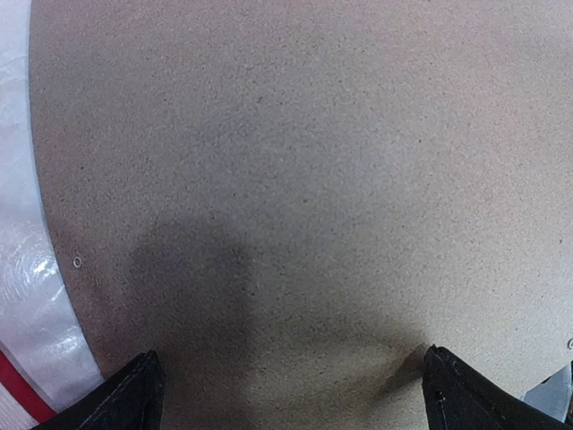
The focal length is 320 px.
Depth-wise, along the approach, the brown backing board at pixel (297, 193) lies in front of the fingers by 3.2cm.
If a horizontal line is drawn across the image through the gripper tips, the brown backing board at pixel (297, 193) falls above it.
